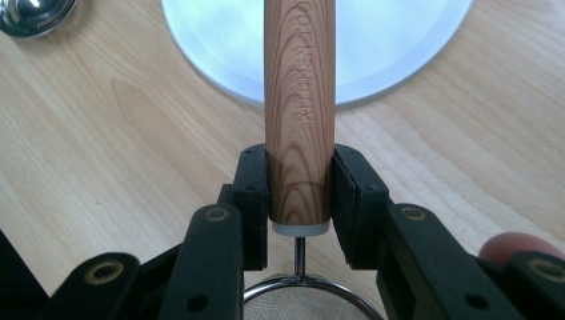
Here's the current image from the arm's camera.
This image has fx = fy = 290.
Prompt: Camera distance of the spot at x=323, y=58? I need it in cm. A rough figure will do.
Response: About 9 cm from the camera.

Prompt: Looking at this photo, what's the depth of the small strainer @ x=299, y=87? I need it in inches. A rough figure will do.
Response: The camera is 4 in from the small strainer @ x=299, y=87.

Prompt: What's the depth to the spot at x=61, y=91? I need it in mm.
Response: It's 211 mm away.

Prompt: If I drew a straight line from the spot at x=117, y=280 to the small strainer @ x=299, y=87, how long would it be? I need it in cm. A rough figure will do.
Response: 7 cm

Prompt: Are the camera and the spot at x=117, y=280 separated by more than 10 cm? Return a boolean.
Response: False

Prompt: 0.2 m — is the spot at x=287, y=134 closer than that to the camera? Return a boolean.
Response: True

